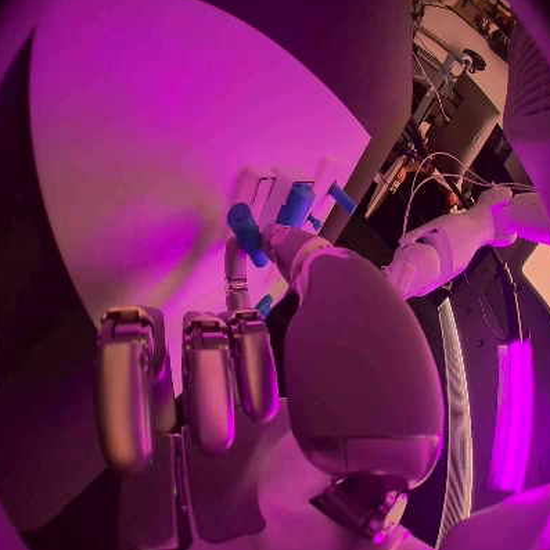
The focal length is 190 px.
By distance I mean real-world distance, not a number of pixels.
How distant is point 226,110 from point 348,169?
0.810ft

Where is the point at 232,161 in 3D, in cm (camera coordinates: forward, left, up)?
(10.4, 2.6, 5.5)

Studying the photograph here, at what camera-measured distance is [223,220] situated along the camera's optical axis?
13.1cm

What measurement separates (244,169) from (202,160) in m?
0.034

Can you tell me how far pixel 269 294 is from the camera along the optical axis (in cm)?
36.8

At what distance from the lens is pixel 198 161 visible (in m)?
0.086

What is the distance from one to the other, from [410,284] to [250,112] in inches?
14.07

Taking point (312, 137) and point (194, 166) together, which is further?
point (312, 137)

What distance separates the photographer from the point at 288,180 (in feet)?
0.439

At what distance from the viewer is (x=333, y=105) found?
14.0 centimetres

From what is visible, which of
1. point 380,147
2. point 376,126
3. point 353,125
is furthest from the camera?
point 380,147

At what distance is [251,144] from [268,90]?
2.9 centimetres

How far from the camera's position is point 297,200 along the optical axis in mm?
142

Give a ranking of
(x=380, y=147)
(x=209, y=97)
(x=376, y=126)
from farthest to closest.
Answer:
(x=380, y=147)
(x=376, y=126)
(x=209, y=97)

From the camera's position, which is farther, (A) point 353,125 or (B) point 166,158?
(A) point 353,125

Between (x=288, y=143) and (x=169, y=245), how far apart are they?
0.104 metres

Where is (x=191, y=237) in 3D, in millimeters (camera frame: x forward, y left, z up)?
(115, 54, 20)

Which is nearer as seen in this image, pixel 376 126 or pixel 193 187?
pixel 193 187

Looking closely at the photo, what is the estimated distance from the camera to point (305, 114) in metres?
0.123

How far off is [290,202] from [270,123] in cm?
5.2

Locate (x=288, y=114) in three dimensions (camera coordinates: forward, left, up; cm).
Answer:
(11.2, -0.9, 8.9)

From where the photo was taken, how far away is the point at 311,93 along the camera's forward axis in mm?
112

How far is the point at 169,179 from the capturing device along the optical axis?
0.079 meters
